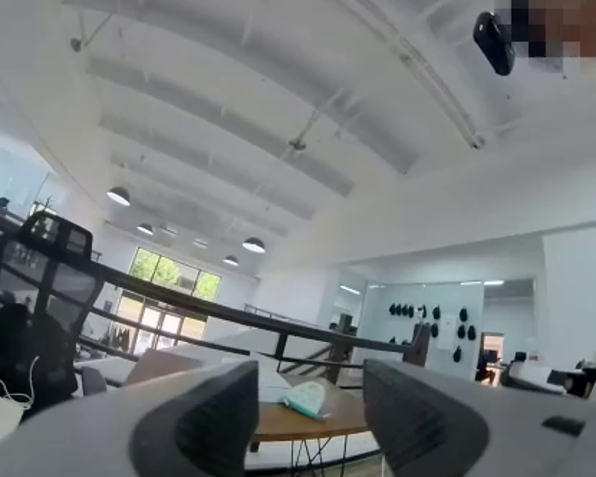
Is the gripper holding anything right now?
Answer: No, nothing appears to be held.
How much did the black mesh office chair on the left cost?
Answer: Can't tell from the photo.
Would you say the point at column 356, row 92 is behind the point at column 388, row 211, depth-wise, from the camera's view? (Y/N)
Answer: N
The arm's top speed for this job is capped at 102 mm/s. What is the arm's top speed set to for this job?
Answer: The arm's top speed is capped at 102 mm/s.
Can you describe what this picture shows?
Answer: A tilted wide-angle view of a bright white office with a high beamed ceiling, hanging lamps, a dark railing, a mesh chair, a wooden table and dark items hung on a far wall, seen past two dark gripper jaws.
